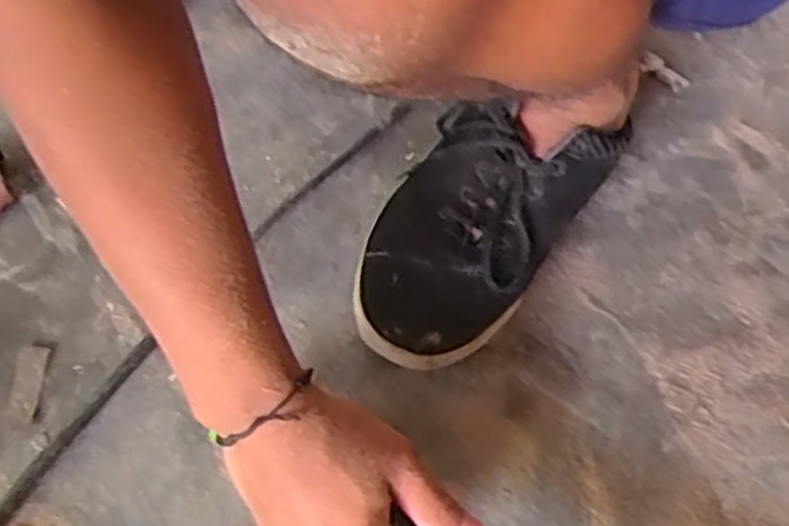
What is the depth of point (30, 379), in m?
0.516
